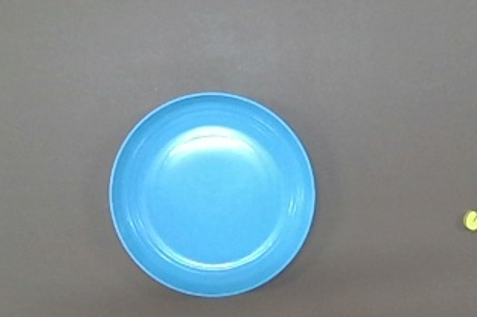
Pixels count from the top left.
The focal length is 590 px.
How wide is the blue plate at (x=210, y=186), so I know how far to open the claw?
0.199 m
